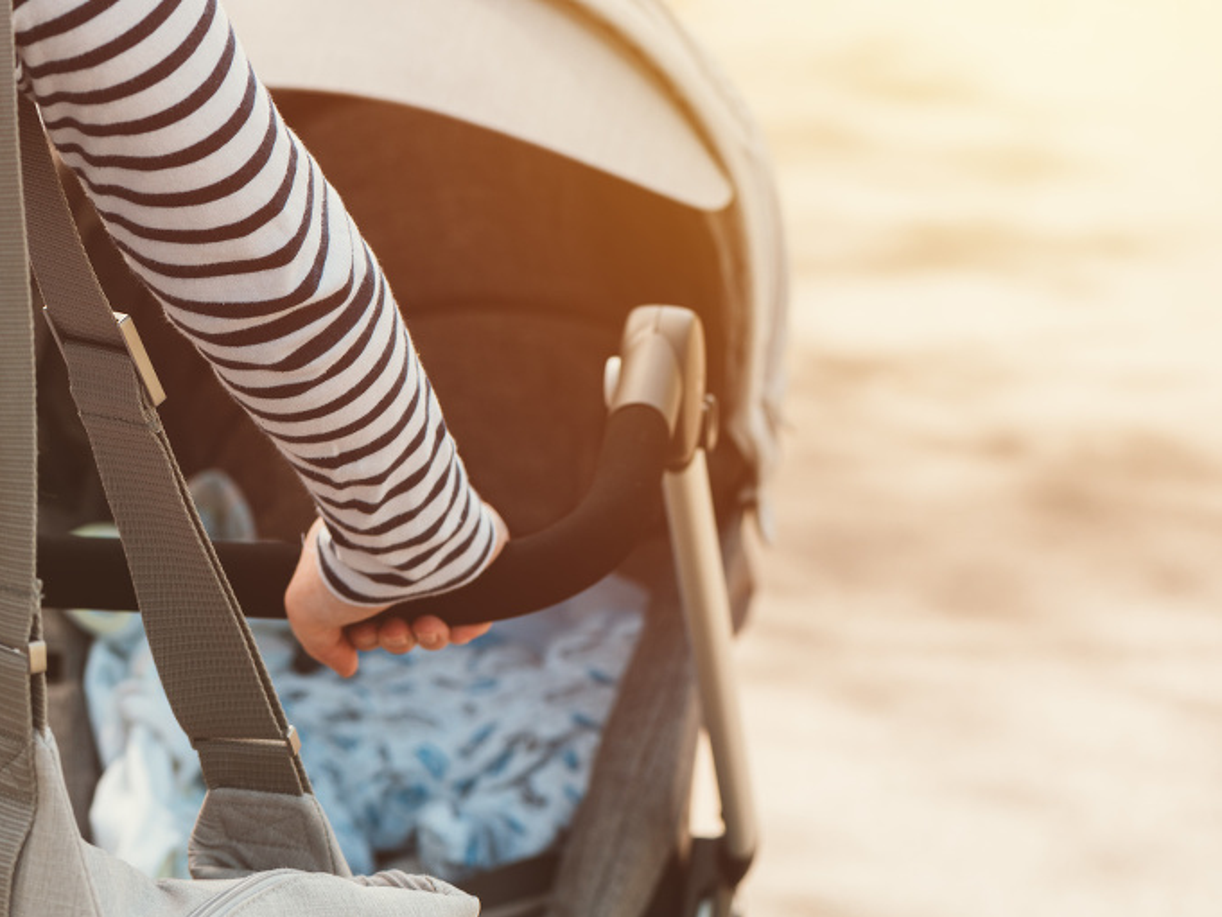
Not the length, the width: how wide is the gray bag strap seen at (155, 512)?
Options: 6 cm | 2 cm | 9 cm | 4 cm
4 cm
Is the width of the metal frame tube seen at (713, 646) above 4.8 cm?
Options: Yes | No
No
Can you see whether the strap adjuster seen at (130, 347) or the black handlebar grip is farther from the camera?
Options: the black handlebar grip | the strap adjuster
the black handlebar grip
